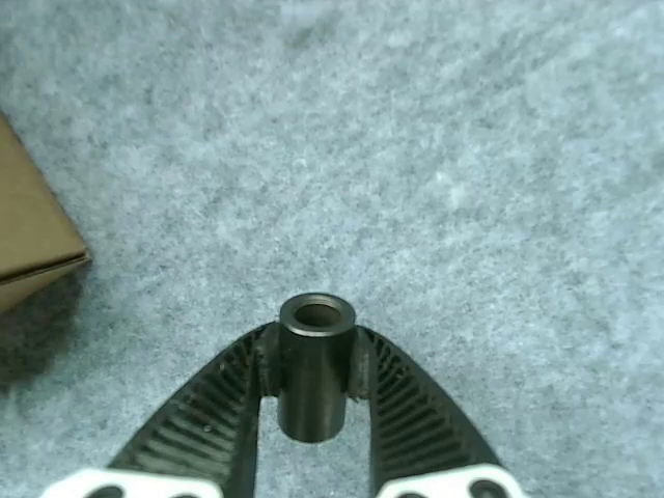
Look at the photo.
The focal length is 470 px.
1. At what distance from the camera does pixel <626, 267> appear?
Close to 13 centimeters.
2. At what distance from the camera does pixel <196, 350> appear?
Close to 16 centimeters.
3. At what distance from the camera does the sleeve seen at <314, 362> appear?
Close to 11 centimeters.
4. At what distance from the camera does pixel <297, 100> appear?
Close to 14 centimeters.
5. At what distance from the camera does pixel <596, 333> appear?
Close to 14 centimeters.
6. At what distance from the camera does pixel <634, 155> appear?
Close to 13 centimeters.
